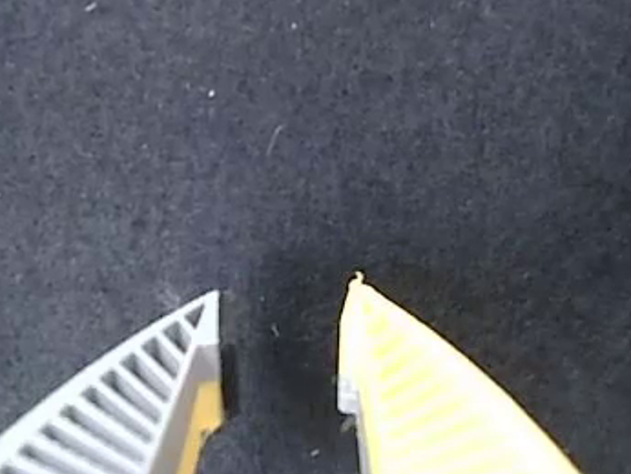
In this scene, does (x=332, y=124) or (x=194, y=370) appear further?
(x=332, y=124)

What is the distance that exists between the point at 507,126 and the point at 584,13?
0.021 metres

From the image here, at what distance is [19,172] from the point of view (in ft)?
0.453

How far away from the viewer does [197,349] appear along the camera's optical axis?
11.2 cm

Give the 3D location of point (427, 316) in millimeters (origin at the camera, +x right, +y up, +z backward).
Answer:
(18, -12, -133)

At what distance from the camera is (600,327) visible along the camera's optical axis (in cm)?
13.1

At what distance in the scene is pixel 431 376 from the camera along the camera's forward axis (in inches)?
4.16

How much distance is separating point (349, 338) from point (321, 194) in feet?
0.086

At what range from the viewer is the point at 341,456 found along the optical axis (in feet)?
0.445

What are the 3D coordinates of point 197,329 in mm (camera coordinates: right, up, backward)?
(-16, -13, -115)

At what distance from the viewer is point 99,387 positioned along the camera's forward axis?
10.3 cm

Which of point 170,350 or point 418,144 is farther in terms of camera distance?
point 418,144

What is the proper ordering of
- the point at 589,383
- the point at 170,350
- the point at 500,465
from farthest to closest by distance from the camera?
the point at 589,383 → the point at 170,350 → the point at 500,465

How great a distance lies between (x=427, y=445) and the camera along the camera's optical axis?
3.75 inches

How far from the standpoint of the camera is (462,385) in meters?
0.103

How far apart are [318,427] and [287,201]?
37 millimetres

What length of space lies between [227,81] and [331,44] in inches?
0.70

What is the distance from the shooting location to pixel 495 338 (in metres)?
0.132

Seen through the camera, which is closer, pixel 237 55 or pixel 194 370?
pixel 194 370

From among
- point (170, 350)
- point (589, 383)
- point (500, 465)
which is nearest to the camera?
point (500, 465)

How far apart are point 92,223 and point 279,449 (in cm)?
4.8

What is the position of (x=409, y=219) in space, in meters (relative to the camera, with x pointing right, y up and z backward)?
(0.015, 0.003, -0.133)
